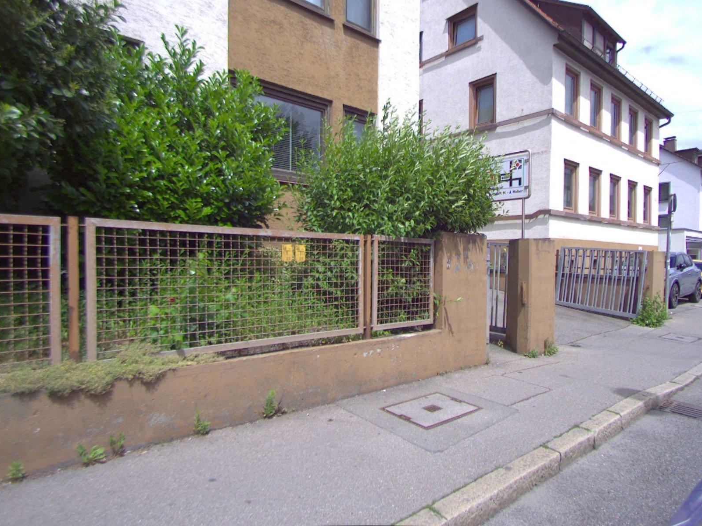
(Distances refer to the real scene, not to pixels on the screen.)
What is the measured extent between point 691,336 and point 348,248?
7.56 meters

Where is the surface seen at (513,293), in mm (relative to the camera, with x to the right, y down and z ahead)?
(2545, 454, 6686)

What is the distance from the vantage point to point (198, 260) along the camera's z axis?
3.63 meters

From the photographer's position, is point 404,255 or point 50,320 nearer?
point 50,320

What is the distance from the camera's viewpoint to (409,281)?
5009 millimetres

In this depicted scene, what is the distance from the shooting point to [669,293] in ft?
32.6

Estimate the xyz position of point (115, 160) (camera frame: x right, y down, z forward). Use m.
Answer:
(-2.00, -0.84, 3.81)

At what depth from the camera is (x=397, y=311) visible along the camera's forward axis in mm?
4852

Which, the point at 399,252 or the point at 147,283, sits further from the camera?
the point at 399,252

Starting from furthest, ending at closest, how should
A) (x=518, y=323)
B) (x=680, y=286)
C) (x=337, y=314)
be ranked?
(x=680, y=286), (x=518, y=323), (x=337, y=314)

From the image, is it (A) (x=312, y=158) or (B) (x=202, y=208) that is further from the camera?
(A) (x=312, y=158)

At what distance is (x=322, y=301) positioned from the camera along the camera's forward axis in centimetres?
492

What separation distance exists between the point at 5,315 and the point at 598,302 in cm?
1138

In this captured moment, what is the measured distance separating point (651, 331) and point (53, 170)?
1006 cm

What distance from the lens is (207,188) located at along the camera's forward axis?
4276 mm

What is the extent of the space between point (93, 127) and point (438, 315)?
3766 millimetres

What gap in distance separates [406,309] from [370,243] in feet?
3.11

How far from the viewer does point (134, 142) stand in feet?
13.4

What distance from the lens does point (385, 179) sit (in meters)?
4.47

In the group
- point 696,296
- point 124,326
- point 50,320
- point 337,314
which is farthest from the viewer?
point 696,296

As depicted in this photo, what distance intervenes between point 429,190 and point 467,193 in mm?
551

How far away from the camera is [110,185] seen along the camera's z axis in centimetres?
382

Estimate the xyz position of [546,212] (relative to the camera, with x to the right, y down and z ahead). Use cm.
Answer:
(581, -144, 1265)
